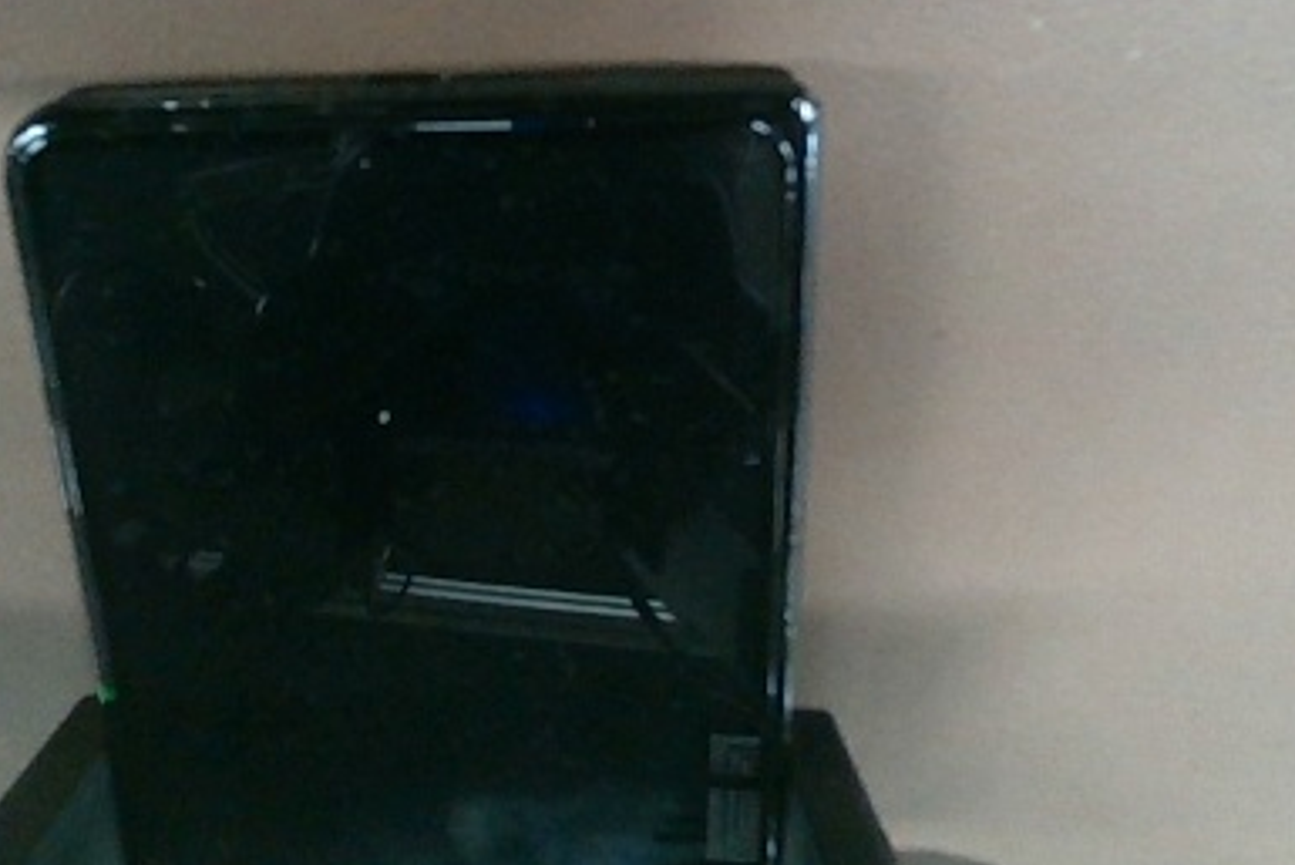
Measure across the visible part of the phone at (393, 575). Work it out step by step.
True size ≈ 6.7 cm
Edges: (86, 581), (792, 568)
Size in the image = sqrt((792 - 86)^2 + (581 - 568)^2) = 706 px
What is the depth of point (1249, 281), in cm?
13.0
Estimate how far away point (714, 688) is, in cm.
12.1
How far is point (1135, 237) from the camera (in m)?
0.128
